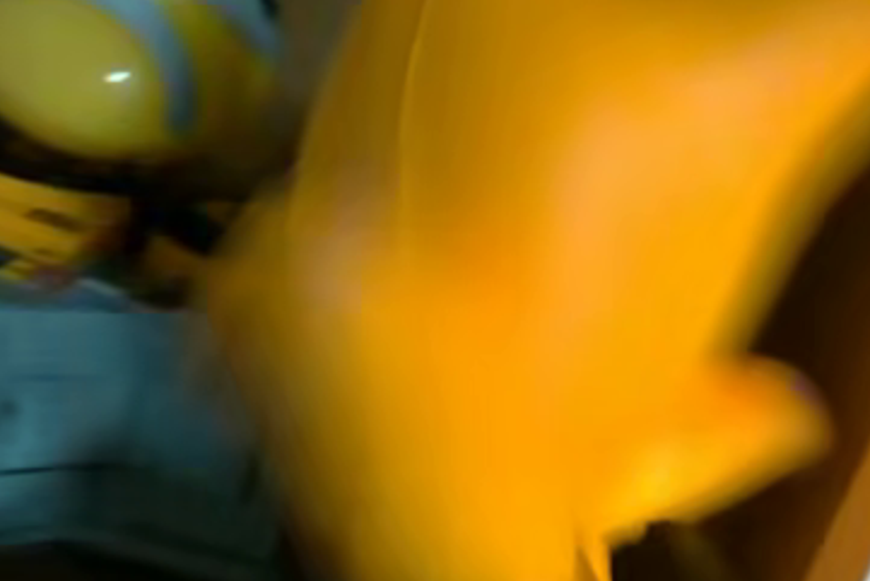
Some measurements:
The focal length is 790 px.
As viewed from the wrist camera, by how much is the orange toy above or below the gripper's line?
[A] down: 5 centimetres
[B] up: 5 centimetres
B

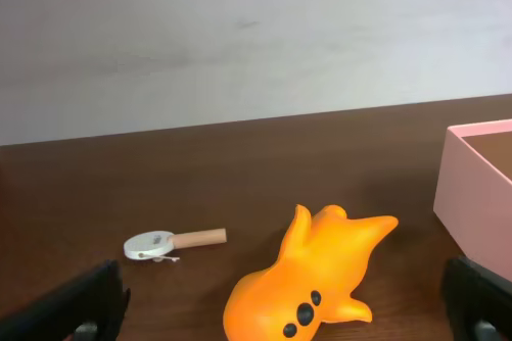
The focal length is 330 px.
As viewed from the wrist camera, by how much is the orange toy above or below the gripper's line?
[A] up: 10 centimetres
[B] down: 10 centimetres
B

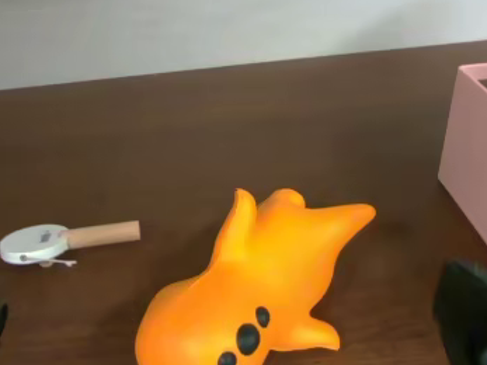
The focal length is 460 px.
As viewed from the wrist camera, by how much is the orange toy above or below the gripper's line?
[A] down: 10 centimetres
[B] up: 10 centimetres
A

